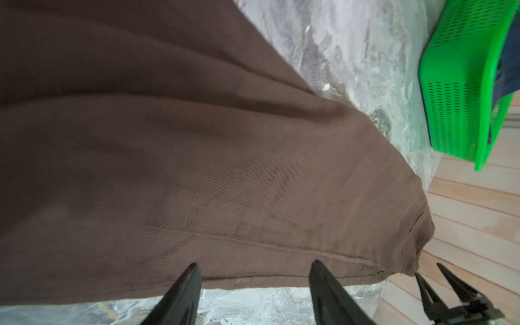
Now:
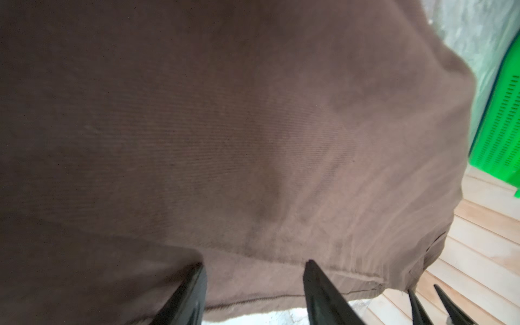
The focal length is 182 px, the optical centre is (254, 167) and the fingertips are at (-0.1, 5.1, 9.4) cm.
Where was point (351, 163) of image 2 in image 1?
[297, 175]
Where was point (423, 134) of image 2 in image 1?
[346, 146]
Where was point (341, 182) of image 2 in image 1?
[294, 189]
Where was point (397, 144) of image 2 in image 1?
[330, 156]
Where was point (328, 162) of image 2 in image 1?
[280, 179]
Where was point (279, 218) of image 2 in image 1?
[255, 217]
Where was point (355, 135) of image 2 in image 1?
[293, 159]
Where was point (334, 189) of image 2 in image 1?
[290, 194]
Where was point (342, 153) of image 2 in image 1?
[288, 171]
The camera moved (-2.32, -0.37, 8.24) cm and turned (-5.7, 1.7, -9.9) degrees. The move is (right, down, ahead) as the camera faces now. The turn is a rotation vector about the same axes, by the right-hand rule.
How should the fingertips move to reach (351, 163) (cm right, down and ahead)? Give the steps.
Match in image 1: (297, 175)
Lens distortion: small
With the camera's turn undone = (297, 175) rotated by (5.7, -1.7, 9.9) degrees = (291, 164)
Shift in x = 291 - 351 = -60 px
Pixels from centre = 291 - 254 = 37 px
Depth = (focal length × move right - pixels from centre × move ahead) / shift = (182 × (-2.32) - 37 × 8.24) / (-60) = (-422.24 - 304.88) / (-60) = -727.12 / (-60) = 12.1 cm
Right of the camera = (x - centre x) × depth / focal length = (351 - 254) × 12.1 / 182 = 6.4 cm
Down from the camera = (y - centre y) × depth / focal length = (163 - 167) × 12.1 / 182 = -0.3 cm
Offset = (right, down, depth) - fingertips = (6.4, -0.3, 12.1) - (-0.1, 5.1, 9.4) = (6.5, -5.4, 2.7) cm
Is that point where the fingertips would close? no
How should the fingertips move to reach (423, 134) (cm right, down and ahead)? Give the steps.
Match in image 1: (346, 146)
Lens distortion: small
With the camera's turn undone = (346, 146) rotated by (5.7, -1.7, 9.9) degrees = (344, 144)
Shift in x = 344 - 423 = -79 px
Pixels from centre = 344 - 254 = 90 px
Depth = (focal length × move right - pixels from centre × move ahead) / shift = (182 × (-2.32) - 90 × 8.24) / (-79) = (-422.24 - 741.6) / (-79) = -1163.84 / (-79) = 14.7 cm
Right of the camera = (x - centre x) × depth / focal length = (423 - 254) × 14.7 / 182 = 13.6 cm
Down from the camera = (y - centre y) × depth / focal length = (134 - 167) × 14.7 / 182 = -2.7 cm
Offset = (right, down, depth) - fingertips = (13.6, -2.7, 14.7) - (-0.1, 5.1, 9.4) = (13.7, -7.8, 5.3) cm
Is that point where the fingertips would close? no
